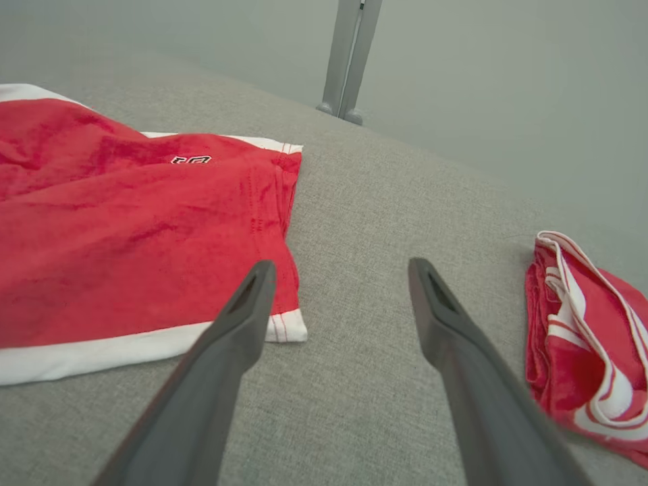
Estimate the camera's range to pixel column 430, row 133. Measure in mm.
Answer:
Approximately 692 mm.
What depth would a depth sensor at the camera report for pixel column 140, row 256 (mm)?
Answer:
Approximately 177 mm.
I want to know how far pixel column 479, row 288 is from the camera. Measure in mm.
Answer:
Approximately 247 mm.
